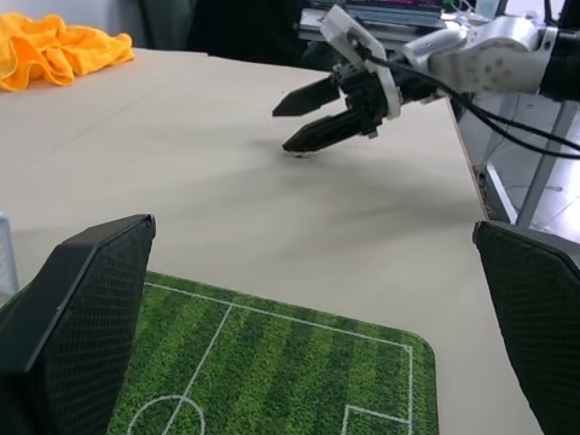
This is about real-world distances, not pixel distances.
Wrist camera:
Going straight from the point at column 143, row 68 to the point at column 15, row 69 covers 200 mm.
distance from the point at column 236, row 346 to the point at column 253, row 156 is roughly 259 mm
In terms of distance to the camera, between the point at column 253, row 156 and the point at column 236, row 346 the larger belongs to the point at column 253, row 156.
In this image, the depth of the point at column 285, row 366 is roughly 249 mm.
